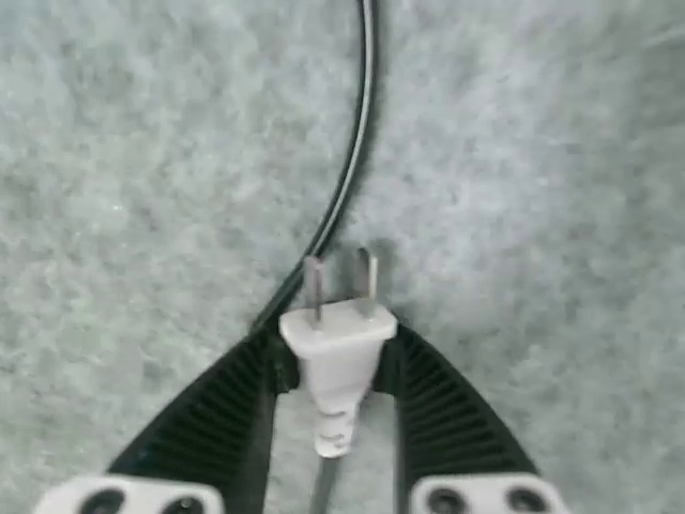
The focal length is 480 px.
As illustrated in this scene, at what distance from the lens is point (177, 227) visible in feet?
0.35

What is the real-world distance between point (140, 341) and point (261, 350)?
0.109 feet

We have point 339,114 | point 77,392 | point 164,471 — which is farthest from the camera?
point 77,392

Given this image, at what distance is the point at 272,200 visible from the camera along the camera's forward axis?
0.345ft

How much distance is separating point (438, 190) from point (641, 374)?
0.08 metres

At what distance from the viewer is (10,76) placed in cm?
9.4

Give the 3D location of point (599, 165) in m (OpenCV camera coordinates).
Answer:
(0.053, -0.020, 0.105)

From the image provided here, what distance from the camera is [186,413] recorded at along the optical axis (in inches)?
3.49

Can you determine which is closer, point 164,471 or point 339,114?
point 164,471

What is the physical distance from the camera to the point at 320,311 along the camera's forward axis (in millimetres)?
104

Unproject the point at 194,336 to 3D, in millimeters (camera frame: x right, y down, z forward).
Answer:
(-39, 19, 118)

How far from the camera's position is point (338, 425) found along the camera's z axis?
118 millimetres

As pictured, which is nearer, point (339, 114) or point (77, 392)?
point (339, 114)

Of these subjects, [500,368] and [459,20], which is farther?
[500,368]

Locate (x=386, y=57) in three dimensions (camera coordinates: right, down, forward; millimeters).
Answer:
(7, -39, 95)

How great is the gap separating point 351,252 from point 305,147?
0.03 metres

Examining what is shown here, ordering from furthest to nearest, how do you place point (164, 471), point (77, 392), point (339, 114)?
point (77, 392) > point (339, 114) > point (164, 471)

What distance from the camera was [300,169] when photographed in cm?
10.3

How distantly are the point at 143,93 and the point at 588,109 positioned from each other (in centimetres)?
9.0

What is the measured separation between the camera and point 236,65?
0.309 ft

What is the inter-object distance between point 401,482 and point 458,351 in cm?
4.6

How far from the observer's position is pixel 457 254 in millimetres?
111

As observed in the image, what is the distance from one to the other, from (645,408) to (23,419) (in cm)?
16.7
